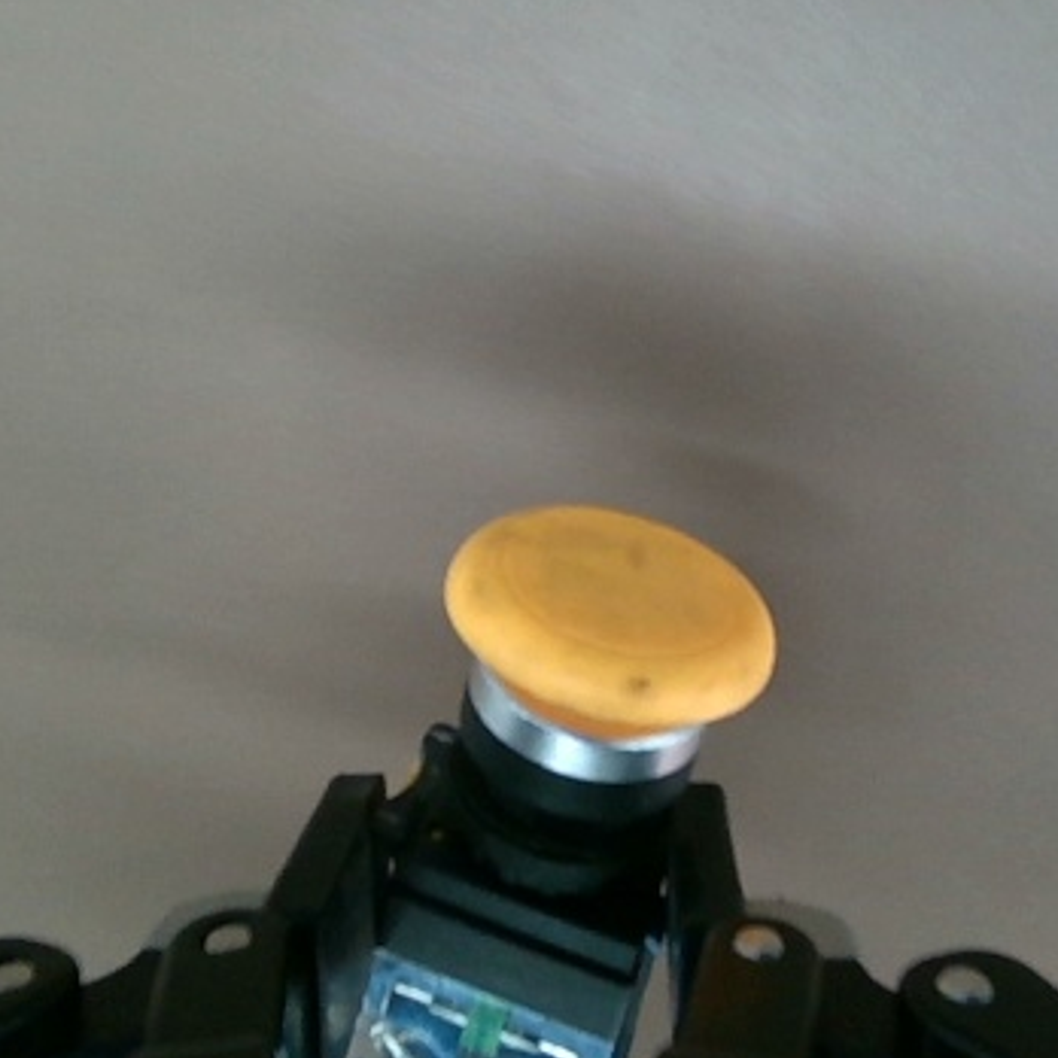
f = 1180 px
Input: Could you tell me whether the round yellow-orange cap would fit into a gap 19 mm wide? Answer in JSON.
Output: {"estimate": false}
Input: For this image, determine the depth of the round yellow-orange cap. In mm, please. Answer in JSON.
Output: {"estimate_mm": 141}
